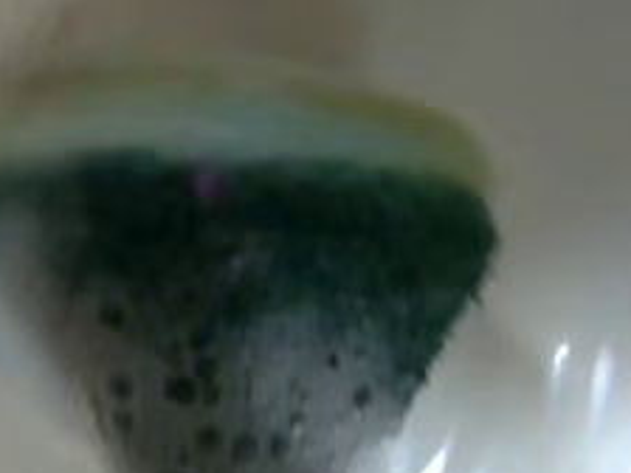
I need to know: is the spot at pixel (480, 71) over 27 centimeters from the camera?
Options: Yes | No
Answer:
No
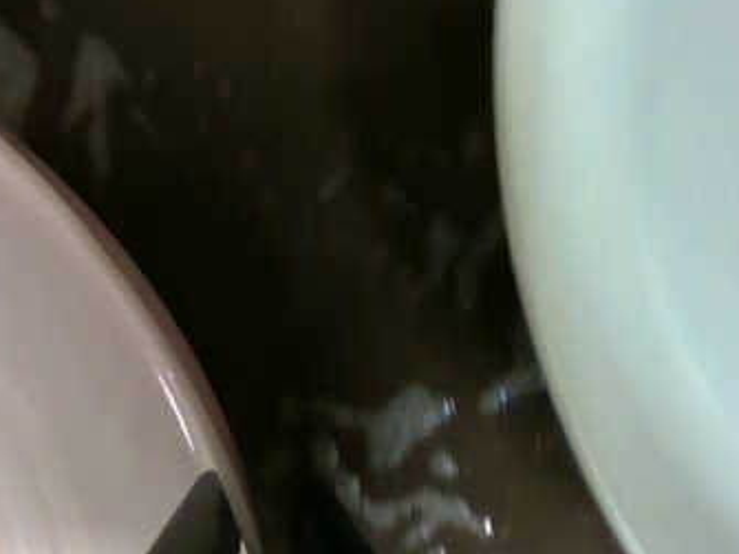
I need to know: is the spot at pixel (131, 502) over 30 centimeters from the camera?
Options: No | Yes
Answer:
No
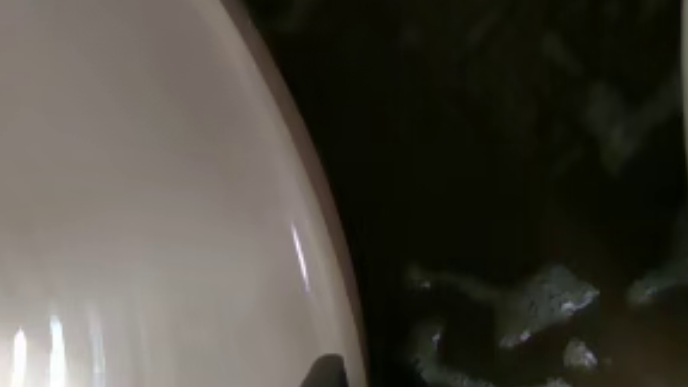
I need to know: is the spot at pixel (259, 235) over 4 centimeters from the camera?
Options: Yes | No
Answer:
Yes
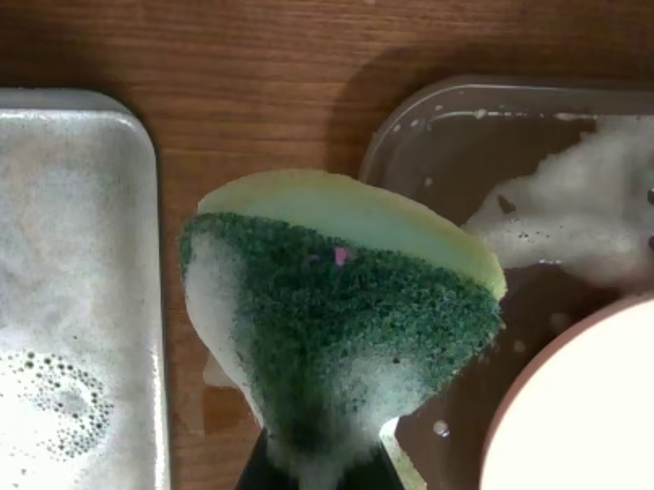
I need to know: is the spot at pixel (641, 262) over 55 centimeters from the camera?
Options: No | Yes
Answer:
No
